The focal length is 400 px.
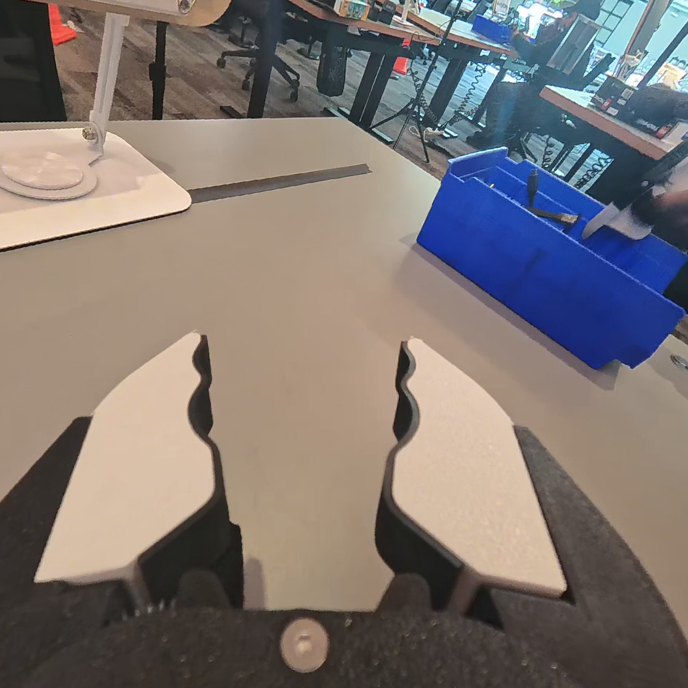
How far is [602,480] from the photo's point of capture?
0.358 metres

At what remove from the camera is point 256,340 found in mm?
318

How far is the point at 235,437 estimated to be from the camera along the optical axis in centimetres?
25.1

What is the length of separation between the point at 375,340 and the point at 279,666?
33.4cm

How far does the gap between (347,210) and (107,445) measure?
19.85 inches

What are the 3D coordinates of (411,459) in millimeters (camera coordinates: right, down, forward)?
(13, 23, 81)

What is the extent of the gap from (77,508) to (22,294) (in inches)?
10.81

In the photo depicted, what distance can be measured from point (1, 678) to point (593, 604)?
0.079 meters

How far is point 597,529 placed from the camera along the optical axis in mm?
71

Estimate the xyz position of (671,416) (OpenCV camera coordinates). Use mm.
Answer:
(358, 83, 475)

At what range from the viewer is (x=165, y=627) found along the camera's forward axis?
0.152 ft

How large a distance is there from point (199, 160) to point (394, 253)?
0.261 metres

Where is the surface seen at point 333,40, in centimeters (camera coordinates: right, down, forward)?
(-7.1, -153.7, 214.7)

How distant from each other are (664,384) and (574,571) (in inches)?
22.76

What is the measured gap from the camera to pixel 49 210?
32.4cm

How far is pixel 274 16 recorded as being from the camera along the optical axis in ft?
6.988

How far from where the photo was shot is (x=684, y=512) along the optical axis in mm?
369

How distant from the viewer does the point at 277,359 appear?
312mm
